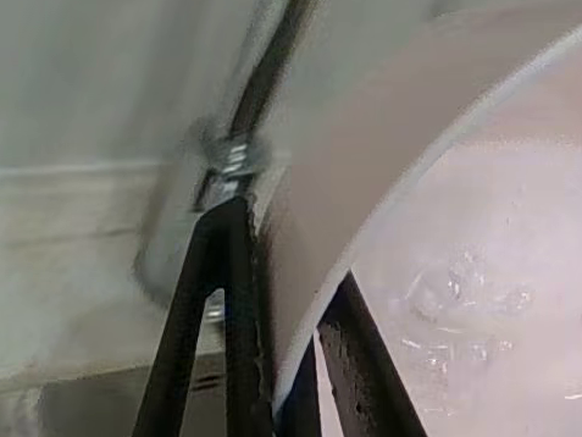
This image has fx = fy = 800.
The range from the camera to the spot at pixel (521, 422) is 6.8 inches.
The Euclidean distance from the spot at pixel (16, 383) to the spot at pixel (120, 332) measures 3.0 inches.
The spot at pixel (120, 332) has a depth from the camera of 18.9 inches.
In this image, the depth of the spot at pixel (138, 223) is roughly 21.0 inches.
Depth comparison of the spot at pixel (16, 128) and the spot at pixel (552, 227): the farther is the spot at pixel (16, 128).
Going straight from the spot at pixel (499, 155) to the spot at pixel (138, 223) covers 15.8 inches.
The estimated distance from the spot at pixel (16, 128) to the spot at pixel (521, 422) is 14.6 inches.
